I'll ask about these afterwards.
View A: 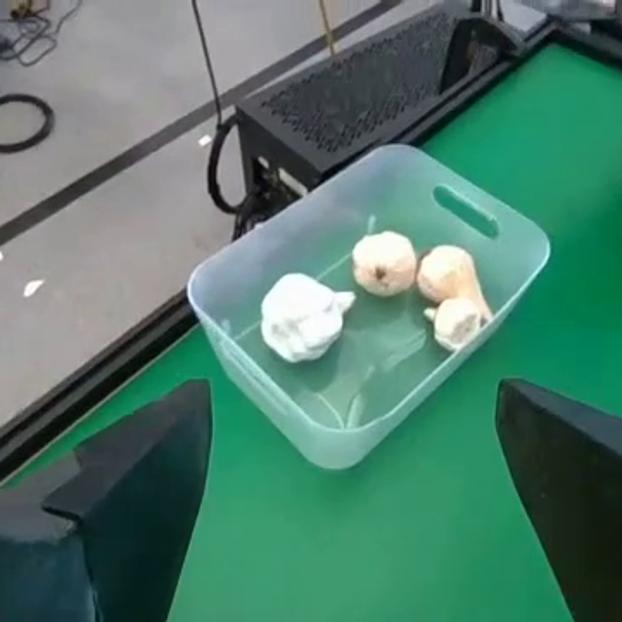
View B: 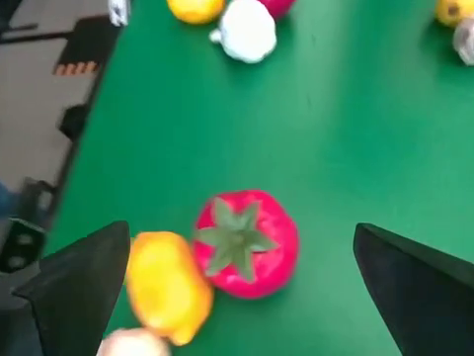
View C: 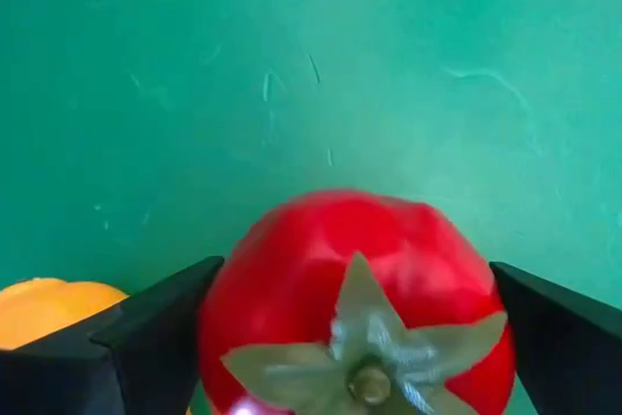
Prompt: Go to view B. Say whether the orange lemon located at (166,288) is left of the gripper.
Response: yes

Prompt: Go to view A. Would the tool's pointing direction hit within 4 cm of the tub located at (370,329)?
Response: no

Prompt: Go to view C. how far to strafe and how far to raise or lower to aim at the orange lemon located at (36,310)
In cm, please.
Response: Jog 8.3 cm to the left and 0.1 cm down.

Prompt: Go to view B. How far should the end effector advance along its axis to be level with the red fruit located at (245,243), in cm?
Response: The red fruit located at (245,243) is 6.1 cm ahead.

